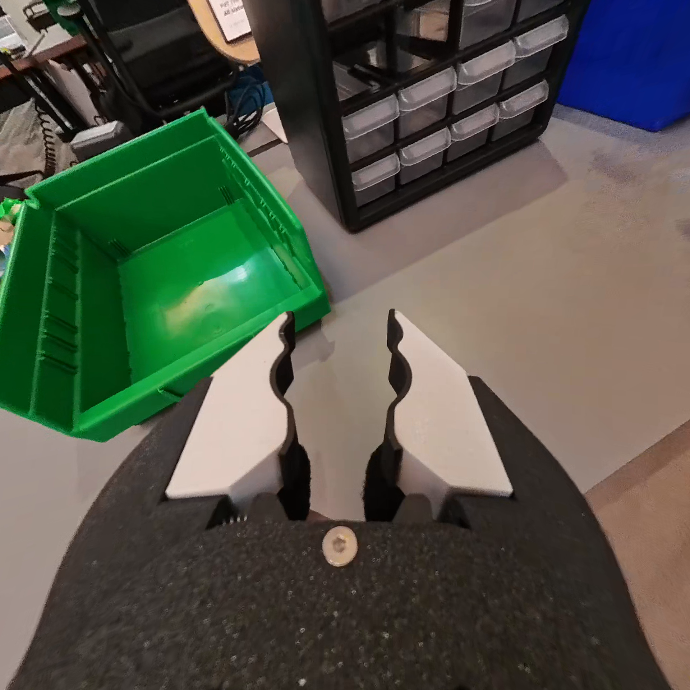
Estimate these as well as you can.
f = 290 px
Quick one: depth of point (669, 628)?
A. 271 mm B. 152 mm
B. 152 mm
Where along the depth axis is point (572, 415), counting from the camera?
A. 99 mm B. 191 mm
B. 191 mm
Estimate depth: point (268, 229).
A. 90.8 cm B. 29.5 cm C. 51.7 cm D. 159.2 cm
B. 29.5 cm
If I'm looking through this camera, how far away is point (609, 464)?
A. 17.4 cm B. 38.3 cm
A. 17.4 cm
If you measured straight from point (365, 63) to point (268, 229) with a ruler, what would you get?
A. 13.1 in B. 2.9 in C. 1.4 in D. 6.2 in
D. 6.2 in
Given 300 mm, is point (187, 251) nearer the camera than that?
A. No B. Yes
A. No
